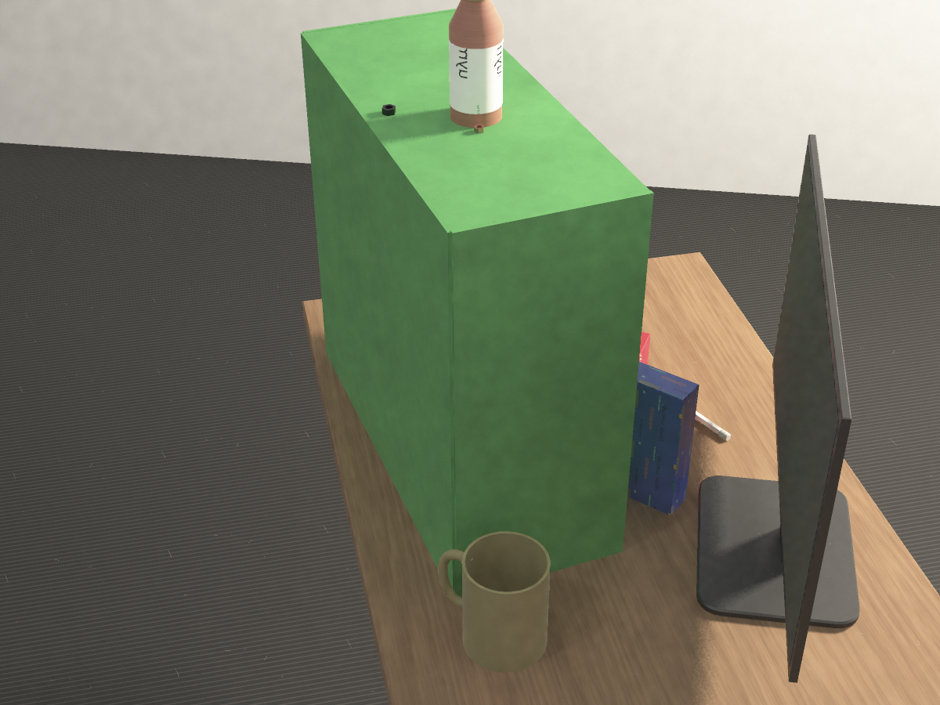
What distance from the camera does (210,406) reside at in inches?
124.73

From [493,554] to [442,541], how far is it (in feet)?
0.25

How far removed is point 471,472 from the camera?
4.417 feet

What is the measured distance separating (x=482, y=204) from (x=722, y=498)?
1.746 ft

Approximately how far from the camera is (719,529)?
1.51 metres

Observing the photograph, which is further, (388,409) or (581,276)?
(388,409)

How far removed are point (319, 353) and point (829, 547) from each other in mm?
712

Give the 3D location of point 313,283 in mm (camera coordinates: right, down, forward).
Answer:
(-418, -183, 3601)

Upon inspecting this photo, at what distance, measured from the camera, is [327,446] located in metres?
3.05

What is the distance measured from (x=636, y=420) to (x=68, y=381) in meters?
2.09

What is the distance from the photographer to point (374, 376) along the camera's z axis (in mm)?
1566

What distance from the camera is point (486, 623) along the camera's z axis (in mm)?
1325

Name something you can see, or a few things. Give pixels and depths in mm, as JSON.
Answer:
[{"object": "mug", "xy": [502, 616], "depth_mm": 1312}]

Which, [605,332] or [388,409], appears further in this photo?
[388,409]

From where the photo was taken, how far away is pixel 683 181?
400.9cm

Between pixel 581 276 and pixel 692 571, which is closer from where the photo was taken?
pixel 581 276

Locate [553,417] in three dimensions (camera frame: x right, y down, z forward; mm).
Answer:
(83, 65, 1346)

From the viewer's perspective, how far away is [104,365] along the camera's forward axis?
3304 mm
